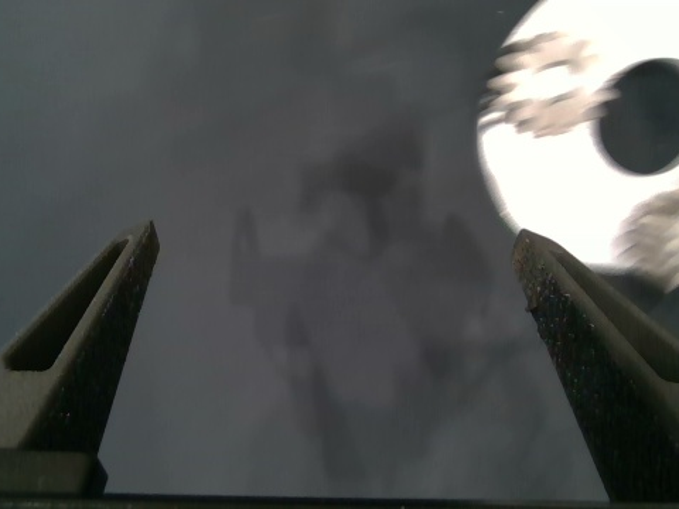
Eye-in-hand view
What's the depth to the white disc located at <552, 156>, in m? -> 0.262 meters
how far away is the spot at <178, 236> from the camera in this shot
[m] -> 0.244 meters
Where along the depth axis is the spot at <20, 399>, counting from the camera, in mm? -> 66 millimeters
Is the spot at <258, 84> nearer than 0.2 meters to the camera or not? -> nope
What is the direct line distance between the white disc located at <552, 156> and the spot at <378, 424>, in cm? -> 17.2 centimeters
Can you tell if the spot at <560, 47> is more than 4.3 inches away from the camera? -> yep
